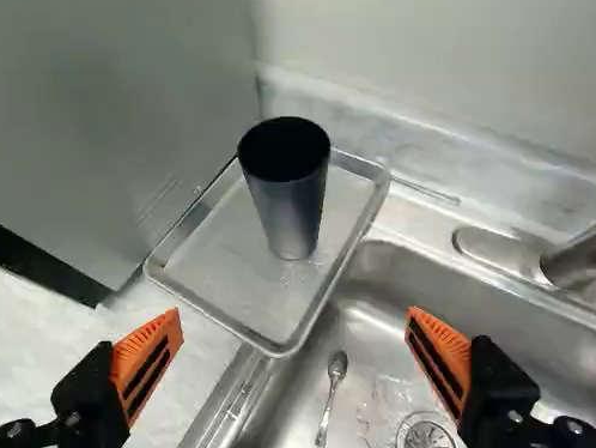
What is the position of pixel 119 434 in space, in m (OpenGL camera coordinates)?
(-0.075, -0.088, -0.110)

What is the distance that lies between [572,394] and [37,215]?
0.718m

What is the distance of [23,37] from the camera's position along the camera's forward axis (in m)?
0.180

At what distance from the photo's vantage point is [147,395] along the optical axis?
13.5cm

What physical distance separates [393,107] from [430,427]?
0.520 m

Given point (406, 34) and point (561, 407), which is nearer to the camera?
point (406, 34)

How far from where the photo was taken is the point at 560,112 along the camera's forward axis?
34.2 cm

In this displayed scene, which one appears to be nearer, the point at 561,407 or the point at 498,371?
the point at 498,371

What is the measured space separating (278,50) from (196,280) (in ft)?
1.209

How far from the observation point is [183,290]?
36.3cm

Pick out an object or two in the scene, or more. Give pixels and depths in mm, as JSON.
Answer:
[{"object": "shallow rectangular metal tray", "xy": [233, 266], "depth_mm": 387}, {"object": "stainless-steel sink", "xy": [292, 430], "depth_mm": 454}, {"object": "small metal spoon", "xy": [339, 364], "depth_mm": 500}]

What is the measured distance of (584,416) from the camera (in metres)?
0.422

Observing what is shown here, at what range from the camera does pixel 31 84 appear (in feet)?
0.633

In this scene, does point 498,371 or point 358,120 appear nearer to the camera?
point 498,371

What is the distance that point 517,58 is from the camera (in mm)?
327

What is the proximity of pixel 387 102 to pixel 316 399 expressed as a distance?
19.53 inches

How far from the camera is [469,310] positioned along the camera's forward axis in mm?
429

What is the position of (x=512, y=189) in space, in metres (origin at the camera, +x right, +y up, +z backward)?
(0.298, 0.046, -0.408)
